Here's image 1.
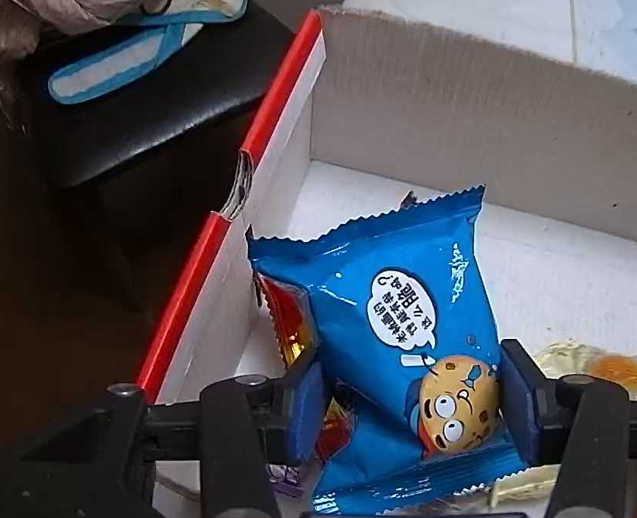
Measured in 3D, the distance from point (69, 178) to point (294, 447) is 71 cm.
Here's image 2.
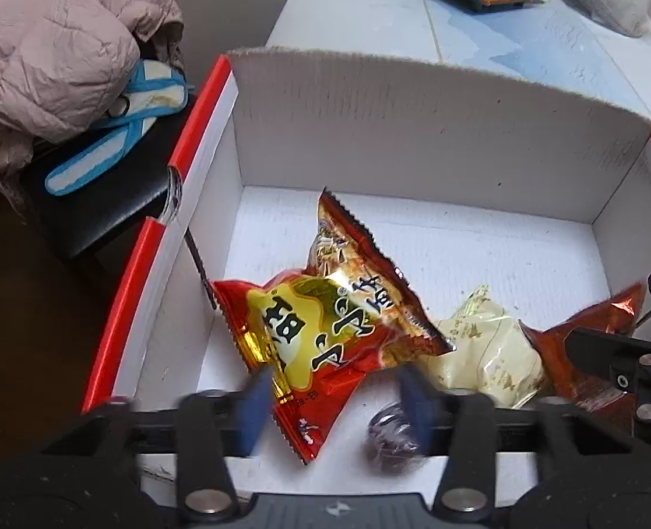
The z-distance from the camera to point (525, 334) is 21 cm.
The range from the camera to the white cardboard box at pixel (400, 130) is 25 cm.
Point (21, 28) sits 57 cm from the camera.
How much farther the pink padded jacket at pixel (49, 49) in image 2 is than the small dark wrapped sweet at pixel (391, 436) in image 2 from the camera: 40 cm.
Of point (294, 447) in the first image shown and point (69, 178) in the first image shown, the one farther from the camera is point (69, 178) in the first image shown.
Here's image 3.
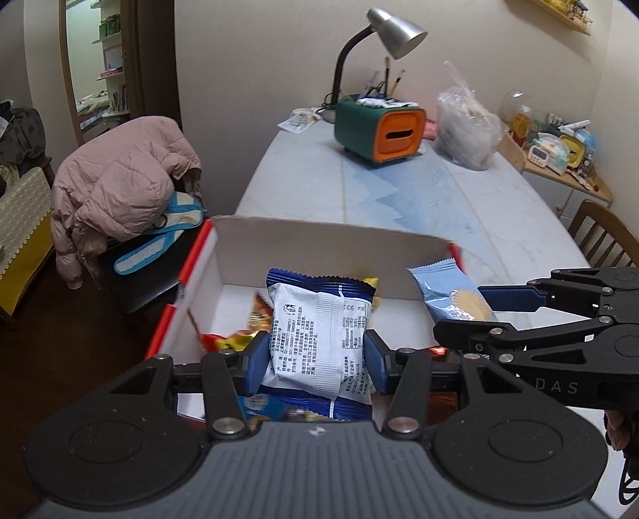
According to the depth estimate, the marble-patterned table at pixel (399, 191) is 59 cm from the camera.
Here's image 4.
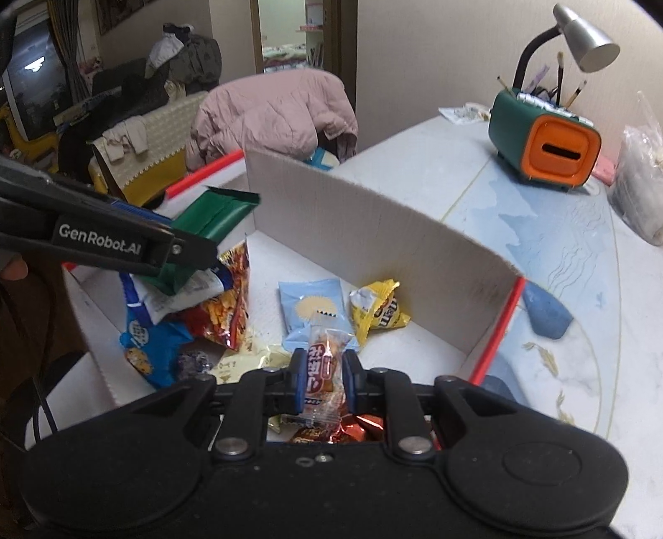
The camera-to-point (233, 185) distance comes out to 30 cm.
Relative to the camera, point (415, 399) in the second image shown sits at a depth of 11 cm.
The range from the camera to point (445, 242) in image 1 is 14 cm.
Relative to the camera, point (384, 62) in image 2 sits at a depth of 22 cm.
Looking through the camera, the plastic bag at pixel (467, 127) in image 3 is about 66 cm away.
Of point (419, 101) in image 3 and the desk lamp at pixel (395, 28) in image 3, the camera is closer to the desk lamp at pixel (395, 28) in image 3.
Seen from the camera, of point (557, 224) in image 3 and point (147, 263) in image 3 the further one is point (147, 263) in image 3.
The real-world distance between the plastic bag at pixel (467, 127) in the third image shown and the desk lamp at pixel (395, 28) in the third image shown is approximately 34 cm.
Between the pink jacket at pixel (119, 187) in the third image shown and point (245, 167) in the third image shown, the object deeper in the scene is point (245, 167) in the third image shown.
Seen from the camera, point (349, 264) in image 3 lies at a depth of 35 cm.
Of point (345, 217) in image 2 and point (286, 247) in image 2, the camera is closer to point (345, 217) in image 2.
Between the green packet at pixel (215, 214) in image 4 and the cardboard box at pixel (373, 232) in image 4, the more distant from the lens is the cardboard box.
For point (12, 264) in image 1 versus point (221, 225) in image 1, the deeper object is point (12, 264) in image 1.
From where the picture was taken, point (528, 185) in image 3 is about 72 cm away.
